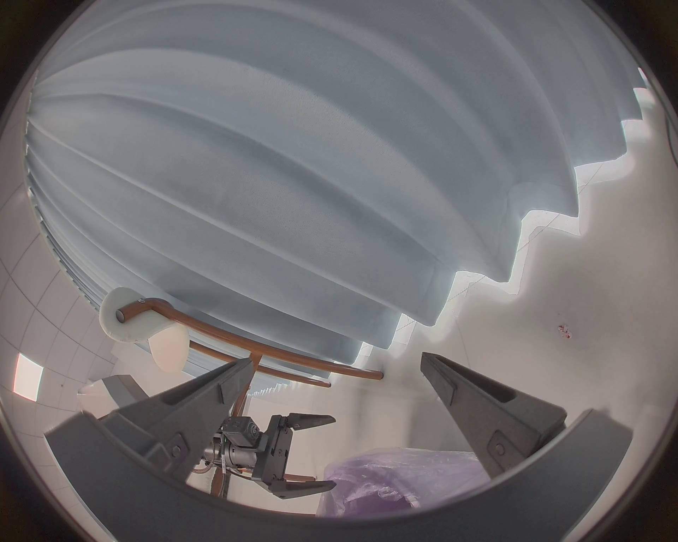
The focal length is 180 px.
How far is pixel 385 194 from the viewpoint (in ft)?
0.89

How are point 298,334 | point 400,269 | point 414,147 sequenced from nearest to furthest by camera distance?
point 414,147 < point 400,269 < point 298,334

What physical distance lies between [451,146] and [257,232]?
1.041ft

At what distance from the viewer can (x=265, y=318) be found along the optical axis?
1.829 feet

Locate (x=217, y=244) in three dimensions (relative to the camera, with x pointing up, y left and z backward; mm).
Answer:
(64, 278, -369)

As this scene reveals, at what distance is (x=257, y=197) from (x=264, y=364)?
0.69 metres

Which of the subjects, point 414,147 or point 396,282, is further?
point 396,282

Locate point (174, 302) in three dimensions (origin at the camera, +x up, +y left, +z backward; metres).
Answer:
(-0.098, 0.528, -0.459)

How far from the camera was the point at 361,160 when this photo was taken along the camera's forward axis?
20.7 cm

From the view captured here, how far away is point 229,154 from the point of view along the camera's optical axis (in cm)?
23.5

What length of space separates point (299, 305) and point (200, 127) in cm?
42.2

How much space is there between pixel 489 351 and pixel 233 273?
1.936 ft

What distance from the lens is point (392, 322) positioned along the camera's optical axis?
0.55 metres

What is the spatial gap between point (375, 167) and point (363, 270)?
179 mm

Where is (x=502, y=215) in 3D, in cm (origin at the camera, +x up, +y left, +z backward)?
(10.6, -30.5, -26.1)

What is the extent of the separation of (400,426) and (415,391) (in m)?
0.10

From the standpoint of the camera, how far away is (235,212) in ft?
0.83

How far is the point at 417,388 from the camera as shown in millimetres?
410

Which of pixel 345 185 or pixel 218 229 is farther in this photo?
pixel 218 229

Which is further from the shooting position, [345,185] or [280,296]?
[280,296]

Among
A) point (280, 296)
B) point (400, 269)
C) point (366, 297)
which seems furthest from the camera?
point (366, 297)

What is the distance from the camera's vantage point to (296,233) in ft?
0.95

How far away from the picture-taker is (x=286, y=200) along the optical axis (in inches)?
10.86
